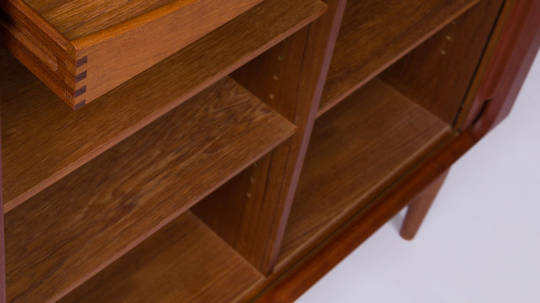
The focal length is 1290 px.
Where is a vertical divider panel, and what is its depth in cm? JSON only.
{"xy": [295, 102], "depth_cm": 154.1}
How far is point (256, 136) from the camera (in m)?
1.54
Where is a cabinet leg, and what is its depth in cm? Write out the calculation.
Location: (420, 208)
Opposite edges: (402, 236), (447, 169)
Apparent span = √((447 − 402)² + (236 − 169)²) = 81 px
Actual span ≈ 12.4 cm
Distance from the camera = focal length × actual span / apparent span = 1290 × 12.4 / 81 = 197.5 cm
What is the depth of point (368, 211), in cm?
182.5
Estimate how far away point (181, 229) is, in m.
1.81
